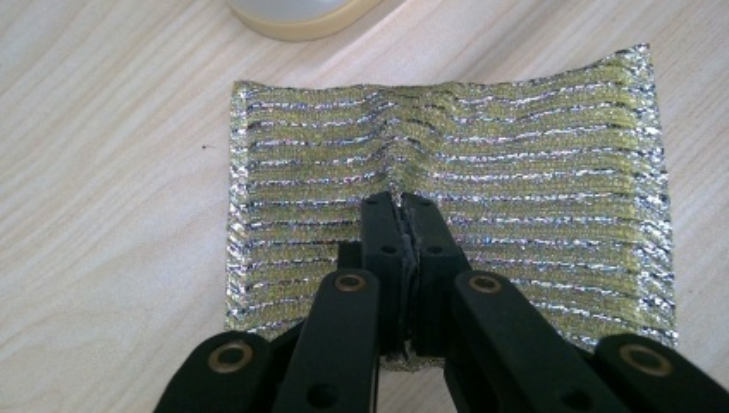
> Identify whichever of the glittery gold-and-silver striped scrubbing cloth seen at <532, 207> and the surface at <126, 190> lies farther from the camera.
surface at <126, 190>
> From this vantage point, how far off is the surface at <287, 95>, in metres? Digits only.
0.121
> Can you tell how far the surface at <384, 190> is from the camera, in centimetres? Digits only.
11.3
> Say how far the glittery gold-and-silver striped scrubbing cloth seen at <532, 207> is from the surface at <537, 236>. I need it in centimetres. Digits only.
0.9
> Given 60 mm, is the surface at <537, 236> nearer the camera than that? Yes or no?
No.
